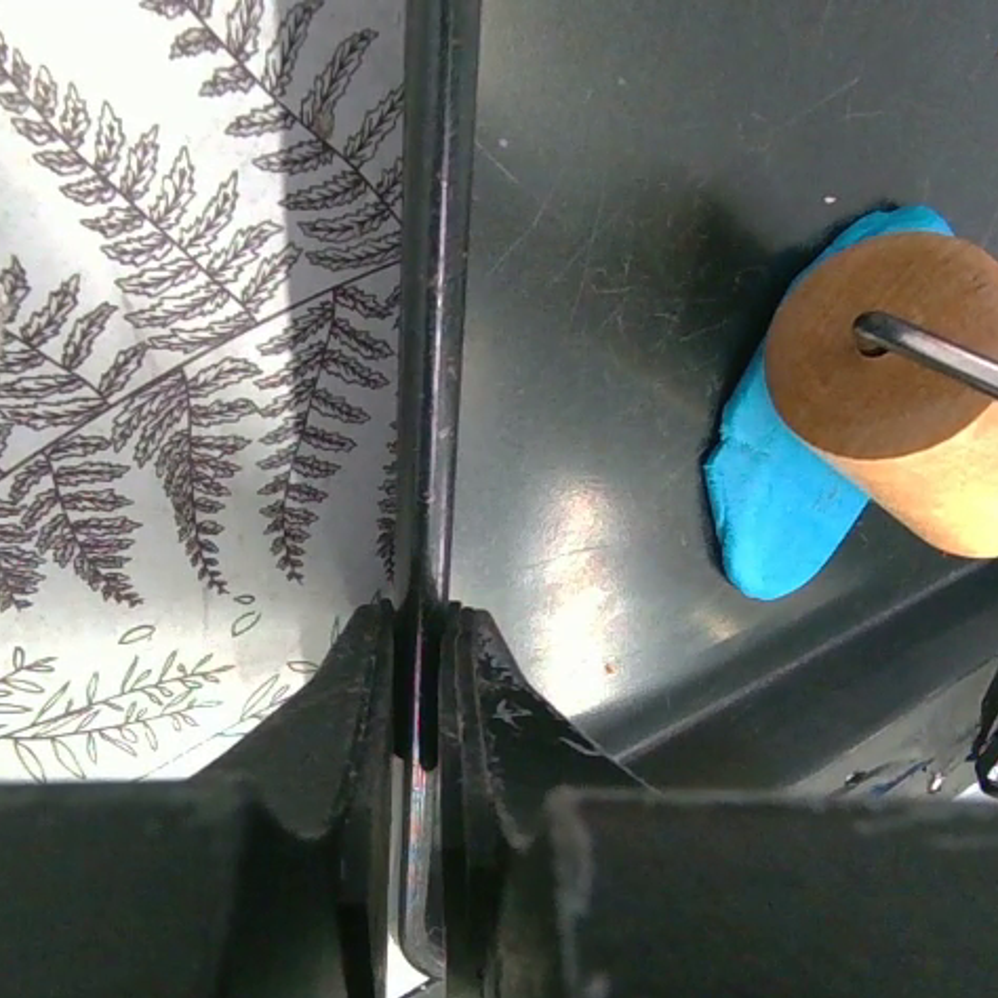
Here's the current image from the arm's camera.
From the camera's view, which side of the rolling pin near (x=919, y=398), left or right, is farther from the gripper?
Answer:
Right
Which way should the rolling pin near (x=919, y=398) be pushed to move it toward the middle of the photo, right or left?
Answer:
Left
